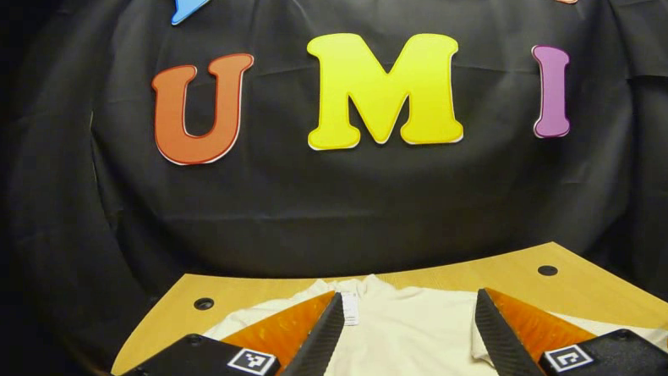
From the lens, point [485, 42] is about 49.9 cm away.
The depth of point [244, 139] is 59.8 cm.
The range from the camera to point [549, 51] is 46.2 cm.
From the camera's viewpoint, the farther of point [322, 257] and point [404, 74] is point [322, 257].
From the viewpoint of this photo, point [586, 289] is 34.5 cm away.
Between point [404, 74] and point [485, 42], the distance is 24.5 cm.
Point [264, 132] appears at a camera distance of 59.0 cm.
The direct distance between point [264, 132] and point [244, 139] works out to 5.2 cm.
